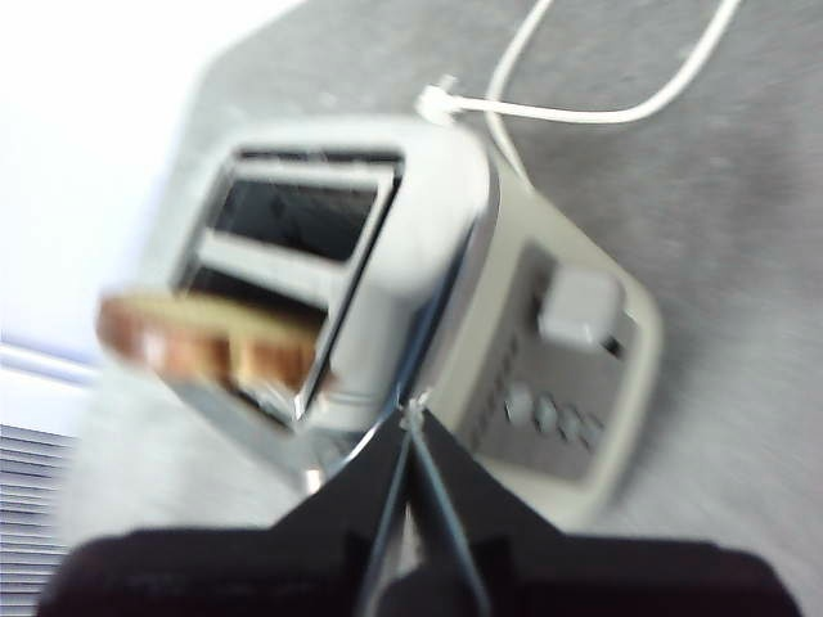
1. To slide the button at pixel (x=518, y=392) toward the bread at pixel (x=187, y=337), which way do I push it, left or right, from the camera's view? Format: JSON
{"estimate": "left"}
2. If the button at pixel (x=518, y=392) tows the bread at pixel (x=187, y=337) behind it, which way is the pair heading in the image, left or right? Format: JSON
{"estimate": "right"}
